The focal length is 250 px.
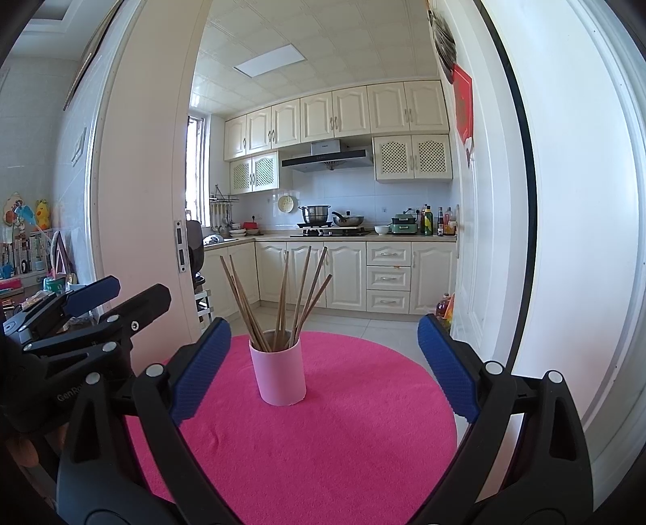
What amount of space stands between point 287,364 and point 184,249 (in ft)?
1.54

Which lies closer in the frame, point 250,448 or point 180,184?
point 250,448

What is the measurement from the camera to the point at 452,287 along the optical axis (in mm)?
1932

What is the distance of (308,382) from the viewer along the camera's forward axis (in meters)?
0.40

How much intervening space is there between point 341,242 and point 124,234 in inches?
75.03

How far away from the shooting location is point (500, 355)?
0.36 metres

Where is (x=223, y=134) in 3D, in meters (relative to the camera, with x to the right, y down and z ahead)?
(-1.258, -1.405, 2.681)

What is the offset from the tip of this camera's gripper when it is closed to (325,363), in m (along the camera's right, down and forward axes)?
(0.000, 0.191, 0.329)

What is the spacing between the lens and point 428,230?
6.880 feet

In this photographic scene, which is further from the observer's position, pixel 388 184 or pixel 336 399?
pixel 388 184

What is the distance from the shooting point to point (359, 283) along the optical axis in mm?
2233

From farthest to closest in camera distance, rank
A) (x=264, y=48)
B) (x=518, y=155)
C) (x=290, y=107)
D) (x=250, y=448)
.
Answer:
(x=290, y=107)
(x=264, y=48)
(x=518, y=155)
(x=250, y=448)

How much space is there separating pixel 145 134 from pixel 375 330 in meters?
2.03

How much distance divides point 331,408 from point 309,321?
193.6cm

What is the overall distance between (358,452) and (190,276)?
1.985 feet

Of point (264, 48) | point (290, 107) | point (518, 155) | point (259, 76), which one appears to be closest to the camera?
point (518, 155)

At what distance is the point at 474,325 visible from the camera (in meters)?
0.62

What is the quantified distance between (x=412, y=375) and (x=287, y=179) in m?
2.65

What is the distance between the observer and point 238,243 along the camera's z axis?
7.596 feet

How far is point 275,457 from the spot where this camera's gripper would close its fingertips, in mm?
266

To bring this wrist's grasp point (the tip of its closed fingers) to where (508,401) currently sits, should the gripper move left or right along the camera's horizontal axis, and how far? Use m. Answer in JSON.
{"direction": "right", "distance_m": 0.055}

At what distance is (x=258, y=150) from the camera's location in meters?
2.59

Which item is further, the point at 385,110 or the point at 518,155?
the point at 385,110

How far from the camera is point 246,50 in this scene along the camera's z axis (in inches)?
54.81

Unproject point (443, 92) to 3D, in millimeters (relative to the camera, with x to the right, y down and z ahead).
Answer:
(1120, -1468, 1824)

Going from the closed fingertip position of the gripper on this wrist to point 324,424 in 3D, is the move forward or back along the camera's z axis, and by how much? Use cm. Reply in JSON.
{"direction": "forward", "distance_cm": 17.1}

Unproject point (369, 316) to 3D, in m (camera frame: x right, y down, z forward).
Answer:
(0.418, 0.637, 2.268)
